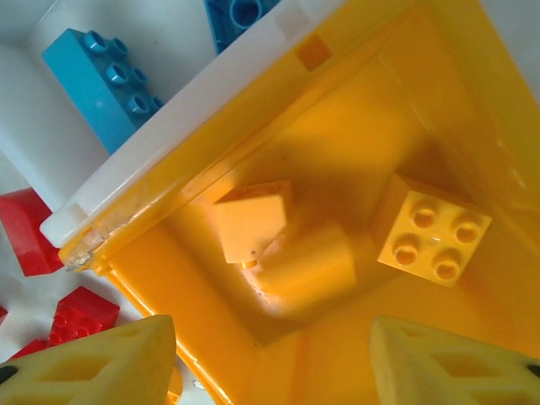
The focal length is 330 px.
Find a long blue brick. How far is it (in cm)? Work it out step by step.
Position in the image: (102, 84)
Edges: (73, 103), (130, 63)
Size in pixels = sqrt((130 - 73)^2 + (103 - 63)^2) = 70 px
Physical size: about 3.2 cm
Distance from the camera = focal length * physical size / size in pixels = 330 * 3.2 / 70 = 15.1 cm
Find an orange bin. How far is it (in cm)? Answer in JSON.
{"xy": [405, 110], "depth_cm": 14.9}
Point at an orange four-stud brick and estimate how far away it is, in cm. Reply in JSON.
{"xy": [430, 230], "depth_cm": 12.4}
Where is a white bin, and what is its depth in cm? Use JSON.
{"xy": [186, 126], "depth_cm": 9.3}
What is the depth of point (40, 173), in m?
0.149
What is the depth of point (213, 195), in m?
0.177
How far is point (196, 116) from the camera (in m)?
0.092
